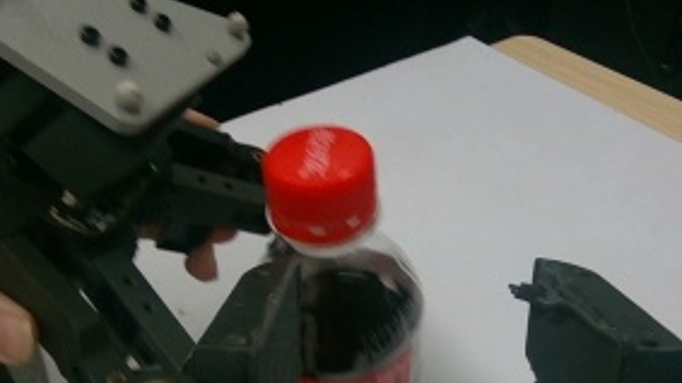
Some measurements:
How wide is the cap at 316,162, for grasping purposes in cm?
Roughly 2.9 cm.

